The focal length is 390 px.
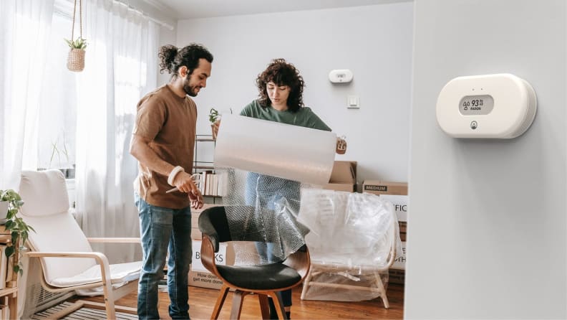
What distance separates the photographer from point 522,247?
462 millimetres

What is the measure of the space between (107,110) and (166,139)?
133 cm

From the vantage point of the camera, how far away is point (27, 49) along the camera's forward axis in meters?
2.30

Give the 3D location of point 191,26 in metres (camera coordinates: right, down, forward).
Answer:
(-0.92, -1.34, 3.93)

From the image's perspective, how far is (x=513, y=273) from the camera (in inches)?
18.3

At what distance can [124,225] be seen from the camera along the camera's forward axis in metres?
3.24

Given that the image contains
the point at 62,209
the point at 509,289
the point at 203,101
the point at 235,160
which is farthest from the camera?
the point at 203,101

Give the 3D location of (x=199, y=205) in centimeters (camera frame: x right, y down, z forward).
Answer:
(-41, 22, 190)

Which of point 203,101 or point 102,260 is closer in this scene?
point 102,260

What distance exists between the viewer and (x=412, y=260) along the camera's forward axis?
1.66 feet

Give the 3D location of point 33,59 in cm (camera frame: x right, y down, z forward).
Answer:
(-150, -60, 235)

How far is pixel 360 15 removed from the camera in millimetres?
3424

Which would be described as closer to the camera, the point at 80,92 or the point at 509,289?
the point at 509,289

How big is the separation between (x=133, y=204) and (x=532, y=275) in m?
3.26

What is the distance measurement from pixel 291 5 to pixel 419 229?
330 centimetres

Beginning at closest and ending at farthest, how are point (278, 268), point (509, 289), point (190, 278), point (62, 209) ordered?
point (509, 289) < point (278, 268) < point (62, 209) < point (190, 278)

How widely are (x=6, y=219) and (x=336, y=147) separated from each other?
1.66 m

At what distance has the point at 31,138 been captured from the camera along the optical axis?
7.86 feet

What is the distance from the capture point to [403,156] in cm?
334

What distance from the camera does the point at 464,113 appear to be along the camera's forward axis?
464 mm

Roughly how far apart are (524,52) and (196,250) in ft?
9.29

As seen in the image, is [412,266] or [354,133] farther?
[354,133]

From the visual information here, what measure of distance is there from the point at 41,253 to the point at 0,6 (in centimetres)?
135
